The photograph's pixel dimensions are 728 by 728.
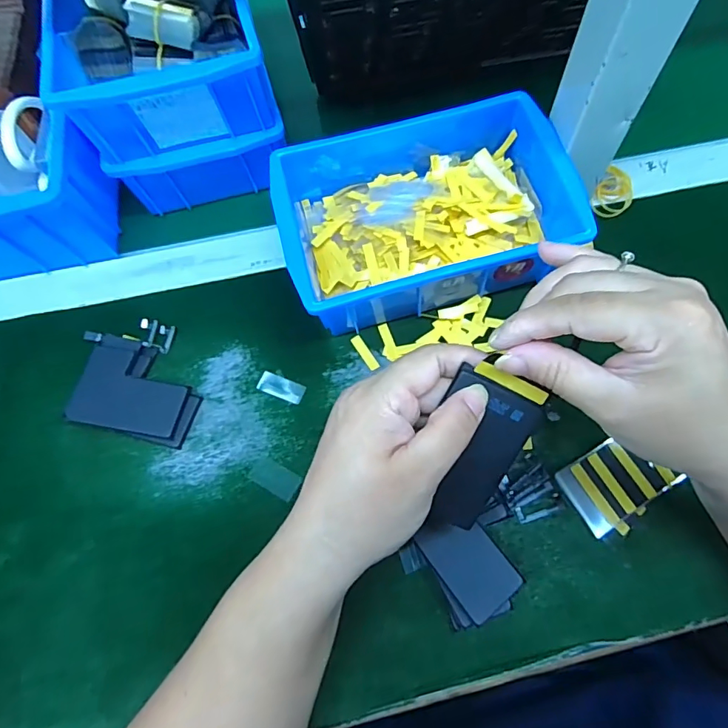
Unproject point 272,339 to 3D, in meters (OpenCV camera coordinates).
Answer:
(-0.066, -0.020, 0.357)

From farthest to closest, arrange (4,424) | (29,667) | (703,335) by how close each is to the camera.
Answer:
1. (4,424)
2. (29,667)
3. (703,335)

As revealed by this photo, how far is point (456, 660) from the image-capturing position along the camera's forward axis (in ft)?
0.898

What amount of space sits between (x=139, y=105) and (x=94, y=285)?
0.479 feet

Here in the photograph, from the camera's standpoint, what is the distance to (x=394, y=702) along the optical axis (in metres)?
0.271

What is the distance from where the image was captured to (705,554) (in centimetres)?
27.6

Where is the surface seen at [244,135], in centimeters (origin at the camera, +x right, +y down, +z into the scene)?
(-8.6, -16.9, 34.4)

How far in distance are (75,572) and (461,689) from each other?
23.8 centimetres

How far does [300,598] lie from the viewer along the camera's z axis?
20.1 cm

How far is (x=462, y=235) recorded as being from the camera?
1.104 feet

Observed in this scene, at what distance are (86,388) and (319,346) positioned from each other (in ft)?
0.526

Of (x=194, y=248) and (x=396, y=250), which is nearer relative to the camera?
(x=396, y=250)

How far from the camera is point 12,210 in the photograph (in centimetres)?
32.3

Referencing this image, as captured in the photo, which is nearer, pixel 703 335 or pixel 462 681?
pixel 703 335

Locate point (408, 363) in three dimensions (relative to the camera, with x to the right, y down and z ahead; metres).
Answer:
(0.021, -0.001, 0.211)

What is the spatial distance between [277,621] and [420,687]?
12.1cm

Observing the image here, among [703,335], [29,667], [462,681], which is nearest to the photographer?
[703,335]

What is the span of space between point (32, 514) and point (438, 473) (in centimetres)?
27.6

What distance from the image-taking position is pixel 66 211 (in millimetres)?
336

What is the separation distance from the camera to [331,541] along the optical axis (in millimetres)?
196

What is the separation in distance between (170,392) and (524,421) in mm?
242

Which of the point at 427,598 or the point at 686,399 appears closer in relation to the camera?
the point at 686,399

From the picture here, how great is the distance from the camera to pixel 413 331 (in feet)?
1.133
